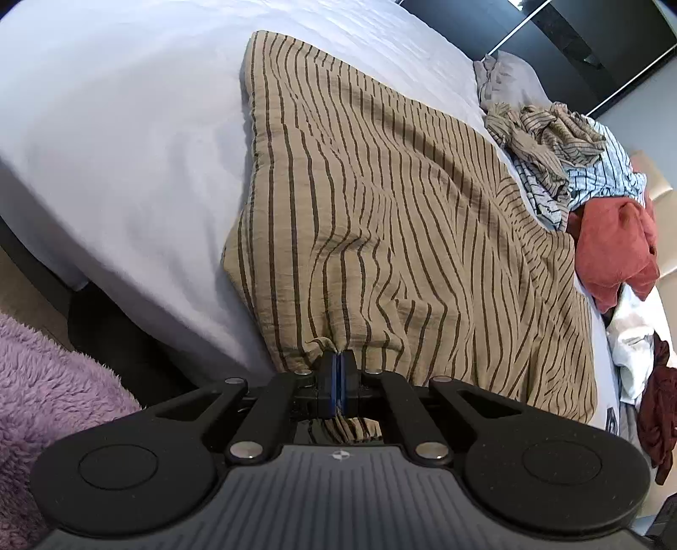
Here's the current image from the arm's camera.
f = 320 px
Prompt: Of the spot at (593,185) and the spot at (307,95), is the latter farther from the camera?
[1] Yes
[2] No
Response: [2]

Prompt: How far away from the viewer does the spot at (345,308) sit?
[1] 6.5 in
[2] 3.1 in
Response: [1]

Prompt: What's the distance from my viewpoint to the spot at (495,349)?
[1] 9.4 in
[2] 98.1 in
[3] 44.8 in
[4] 20.5 in
Response: [1]

Prompt: I want the one farther from the camera, the spot at (260,226) or the spot at (304,392).
[1] the spot at (260,226)
[2] the spot at (304,392)
Response: [1]

Prompt: How far would I have to move to get from the spot at (240,340) to the spot at (260,226) in a straight line?
[1] 5.1 in
[2] 2.5 in
Response: [2]

Prompt: Please report the distance between the lens and the spot at (240,340).
[1] 6.4 in
[2] 3.0 in
Response: [1]

